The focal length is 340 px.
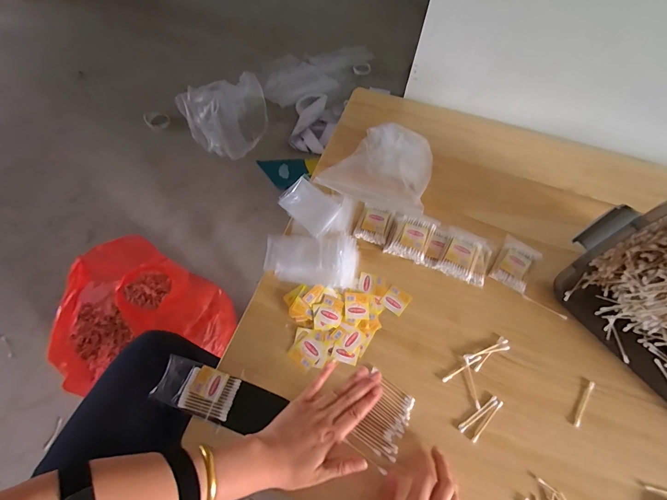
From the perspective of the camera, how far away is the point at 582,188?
0.683 metres

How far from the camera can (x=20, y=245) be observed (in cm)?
121.8

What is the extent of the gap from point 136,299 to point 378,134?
72.8 centimetres

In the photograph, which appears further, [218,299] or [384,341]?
[218,299]

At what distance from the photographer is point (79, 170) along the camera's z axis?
1263 mm

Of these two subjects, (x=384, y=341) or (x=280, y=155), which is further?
(x=280, y=155)

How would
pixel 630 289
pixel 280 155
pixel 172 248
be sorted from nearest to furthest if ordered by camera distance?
pixel 630 289
pixel 172 248
pixel 280 155

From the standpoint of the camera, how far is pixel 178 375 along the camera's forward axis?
0.498 meters

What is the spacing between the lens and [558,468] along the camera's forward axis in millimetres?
468

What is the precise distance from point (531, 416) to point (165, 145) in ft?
4.722

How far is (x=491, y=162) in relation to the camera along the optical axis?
718mm

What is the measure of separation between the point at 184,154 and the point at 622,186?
1349 mm

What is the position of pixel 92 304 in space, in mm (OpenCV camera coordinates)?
(-604, 137, 859)

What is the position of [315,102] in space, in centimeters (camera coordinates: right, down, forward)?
(-7.4, -61.4, 143.2)

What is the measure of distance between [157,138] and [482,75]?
1.194 m

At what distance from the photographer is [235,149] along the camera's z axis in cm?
131.9

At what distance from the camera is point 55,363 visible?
0.725 m

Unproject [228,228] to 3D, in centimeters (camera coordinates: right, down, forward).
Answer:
(-38.5, -7.8, 125.4)

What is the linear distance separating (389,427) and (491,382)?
169 mm

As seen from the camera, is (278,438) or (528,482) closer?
(278,438)

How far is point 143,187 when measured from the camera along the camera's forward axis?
1.311m

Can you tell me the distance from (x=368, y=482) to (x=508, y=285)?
36.8 cm

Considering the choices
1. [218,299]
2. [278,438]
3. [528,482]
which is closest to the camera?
[278,438]
